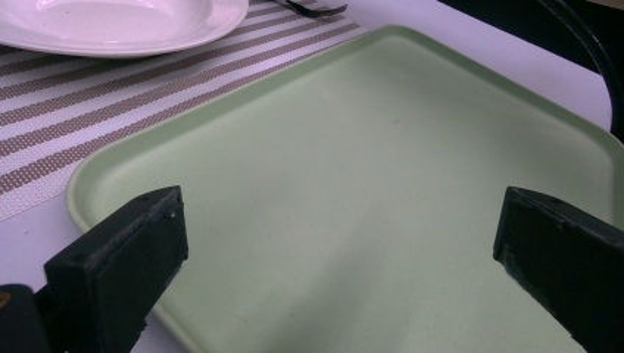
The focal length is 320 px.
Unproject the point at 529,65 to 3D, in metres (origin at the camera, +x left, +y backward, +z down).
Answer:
(-0.289, -0.422, -0.149)

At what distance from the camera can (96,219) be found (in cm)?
14.8

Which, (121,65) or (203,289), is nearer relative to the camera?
(203,289)

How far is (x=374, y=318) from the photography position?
14.9cm

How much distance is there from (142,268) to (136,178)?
0.390 feet

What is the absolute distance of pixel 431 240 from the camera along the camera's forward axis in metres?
0.188

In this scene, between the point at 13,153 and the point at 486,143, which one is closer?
the point at 13,153

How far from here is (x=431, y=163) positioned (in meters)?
0.235

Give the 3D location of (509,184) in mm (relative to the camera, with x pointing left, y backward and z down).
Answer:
(-150, -241, 6)

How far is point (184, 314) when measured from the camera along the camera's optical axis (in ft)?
0.432

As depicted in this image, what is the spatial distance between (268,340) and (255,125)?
0.134 m

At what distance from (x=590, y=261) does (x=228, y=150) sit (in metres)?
0.174

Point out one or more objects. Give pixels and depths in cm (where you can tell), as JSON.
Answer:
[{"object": "fork tines", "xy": [314, 11]}, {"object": "green tray", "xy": [368, 147], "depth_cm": 23.0}, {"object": "plate", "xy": [111, 22], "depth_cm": 24.9}]

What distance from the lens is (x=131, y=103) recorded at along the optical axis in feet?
0.675

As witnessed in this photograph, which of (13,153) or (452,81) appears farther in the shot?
(452,81)

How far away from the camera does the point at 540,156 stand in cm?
27.7

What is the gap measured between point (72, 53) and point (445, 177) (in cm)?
24.2

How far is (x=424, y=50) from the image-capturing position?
36.8 cm
